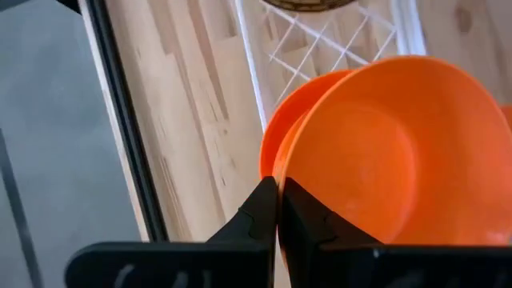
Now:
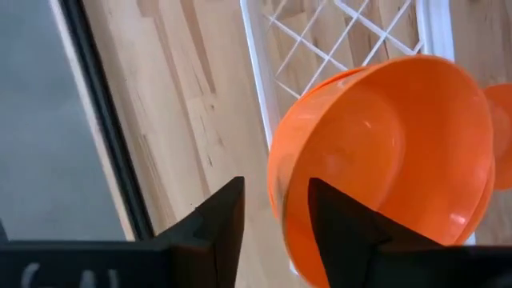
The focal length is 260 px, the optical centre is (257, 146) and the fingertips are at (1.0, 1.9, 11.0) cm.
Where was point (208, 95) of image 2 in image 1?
[222, 121]
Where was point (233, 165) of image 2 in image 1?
[244, 185]
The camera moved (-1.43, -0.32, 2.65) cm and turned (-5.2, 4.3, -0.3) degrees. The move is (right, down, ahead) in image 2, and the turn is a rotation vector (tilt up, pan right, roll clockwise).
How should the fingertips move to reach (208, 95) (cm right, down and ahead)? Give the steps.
Match in image 1: (222, 121)
Lens distortion: small
With the camera's turn undone = (222, 121) rotated by (5.2, -4.3, 0.3) degrees = (201, 96)
Parallax in x = 201 - 208 = -7 px, too small to triangulate
Estimated depth ≈ 34.0 cm
Right of the camera = (x - centre x) × depth / focal length = (208 - 257) × 34.0 / 260 = -6.4 cm
Down from the camera = (y - centre y) × depth / focal length = (95 - 146) × 34.0 / 260 = -6.7 cm
From the fingertips = (right, down, depth) - fingertips = (-6.4, -6.7, 34.0) - (1.0, 1.9, 11.0) = (-7.4, -8.6, 23.0) cm
If I closed now, would that point be between the fingertips? no
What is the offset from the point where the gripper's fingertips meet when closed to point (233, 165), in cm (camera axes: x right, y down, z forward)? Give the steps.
Match in image 1: (244, 185)
Lens distortion: small
With the camera's turn undone = (244, 185) rotated by (5.2, -4.3, 0.3) degrees = (224, 161)
Parallax in x = 224 - 233 = -9 px, too small to triangulate
Estimated depth ≈ 35.0 cm
Right of the camera = (x - centre x) × depth / focal length = (233 - 257) × 35.0 / 260 = -3.2 cm
Down from the camera = (y - centre y) × depth / focal length = (165 - 146) × 35.0 / 260 = 2.6 cm
From the fingertips = (right, down, depth) - fingertips = (-3.2, 2.6, 35.0) - (1.0, 1.9, 11.0) = (-4.2, 0.7, 24.0) cm
If I closed now, would that point be between the fingertips? no
